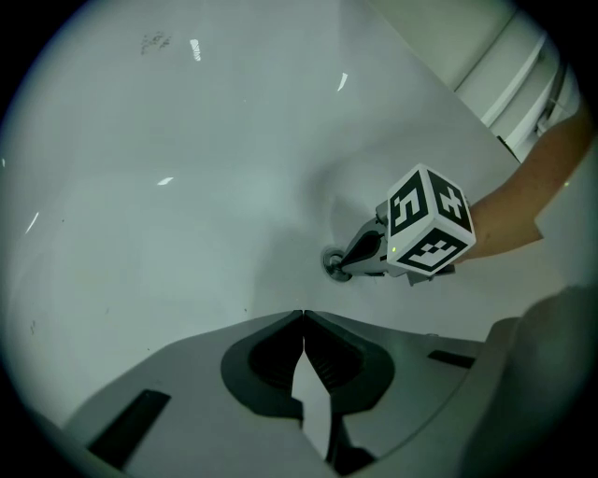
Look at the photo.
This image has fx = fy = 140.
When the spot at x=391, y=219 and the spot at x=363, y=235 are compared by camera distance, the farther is the spot at x=363, y=235.
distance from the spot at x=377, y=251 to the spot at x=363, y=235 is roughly 0.044 m
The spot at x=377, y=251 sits 0.182 m from the camera.
